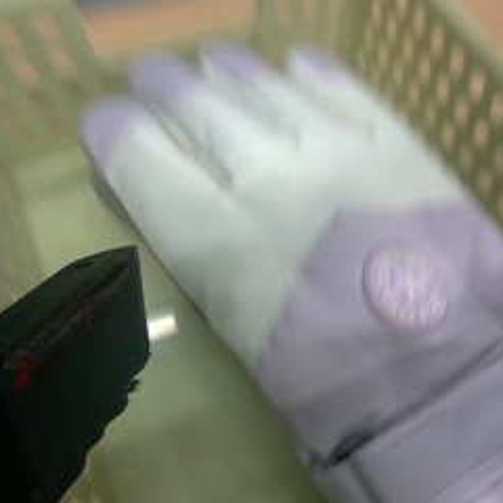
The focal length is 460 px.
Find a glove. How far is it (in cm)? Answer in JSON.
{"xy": [344, 263], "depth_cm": 13.9}
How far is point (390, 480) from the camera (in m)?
0.127
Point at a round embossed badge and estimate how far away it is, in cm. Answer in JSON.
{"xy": [405, 290], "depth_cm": 14.0}
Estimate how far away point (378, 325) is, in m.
0.135
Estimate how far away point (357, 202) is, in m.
0.153
